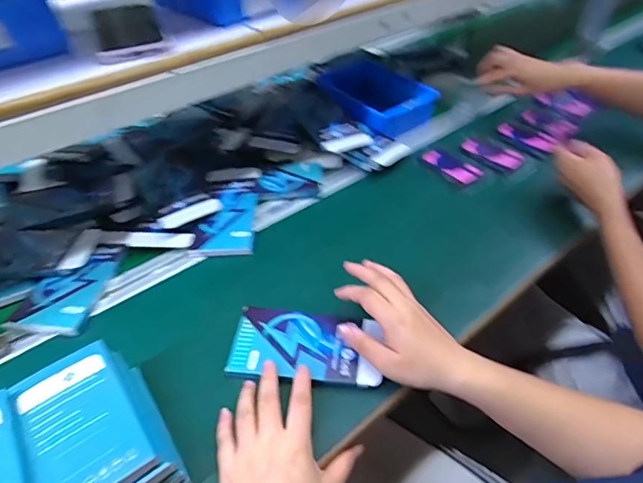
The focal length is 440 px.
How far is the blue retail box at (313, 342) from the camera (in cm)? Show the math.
Edges: (226, 364), (384, 379)
Actual span ≈ 16.4 cm
Apparent span = sqrt((384 - 226)^2 + (379 - 364)^2) = 159 px
Depth = focal length * actual span / apparent span = 440 * 16.4 / 159 = 45.4 cm
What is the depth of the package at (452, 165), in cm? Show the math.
Edges: (423, 153), (477, 180)
Actual span ≈ 9.3 cm
Apparent span = sqrt((477 - 423)^2 + (180 - 153)^2) = 60 px
Depth = focal length * actual span / apparent span = 440 * 9.3 / 60 = 68.2 cm
